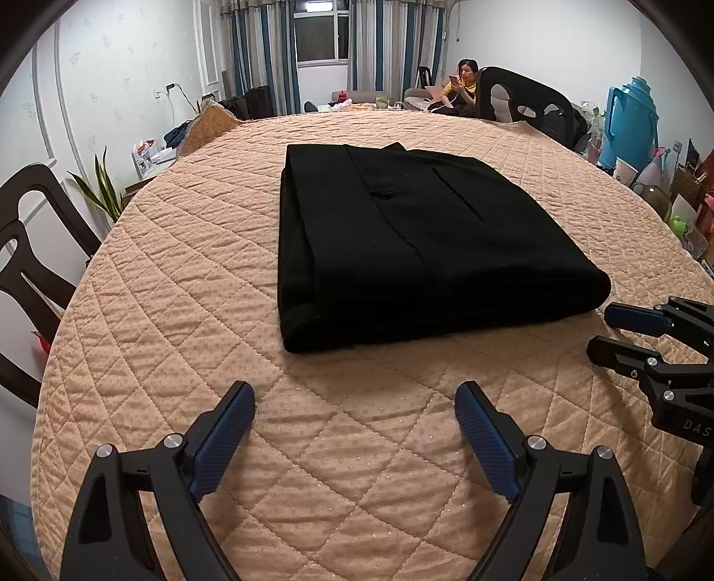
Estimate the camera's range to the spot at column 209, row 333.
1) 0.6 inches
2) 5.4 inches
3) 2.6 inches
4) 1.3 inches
2

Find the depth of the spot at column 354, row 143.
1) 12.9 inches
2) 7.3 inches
1

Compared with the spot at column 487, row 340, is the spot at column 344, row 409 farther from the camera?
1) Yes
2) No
2

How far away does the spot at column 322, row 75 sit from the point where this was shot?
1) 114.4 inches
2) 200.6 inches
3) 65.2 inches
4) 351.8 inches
1

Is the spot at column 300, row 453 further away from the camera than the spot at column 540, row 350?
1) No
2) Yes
1

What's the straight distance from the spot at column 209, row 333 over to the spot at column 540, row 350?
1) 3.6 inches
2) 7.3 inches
2

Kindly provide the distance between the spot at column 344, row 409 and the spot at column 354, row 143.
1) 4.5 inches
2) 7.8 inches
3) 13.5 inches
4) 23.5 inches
3

